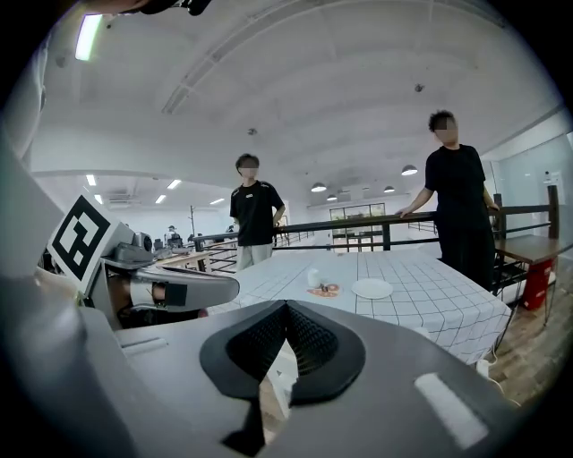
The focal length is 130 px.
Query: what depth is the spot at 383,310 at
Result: 30.3 centimetres
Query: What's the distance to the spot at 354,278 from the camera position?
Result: 54.7 centimetres
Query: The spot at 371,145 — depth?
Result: 336.9 centimetres
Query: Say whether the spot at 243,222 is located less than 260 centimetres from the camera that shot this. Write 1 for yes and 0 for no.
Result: 1
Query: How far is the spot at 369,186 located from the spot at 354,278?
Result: 604.3 centimetres
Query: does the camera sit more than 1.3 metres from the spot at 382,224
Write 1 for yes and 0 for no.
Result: 0
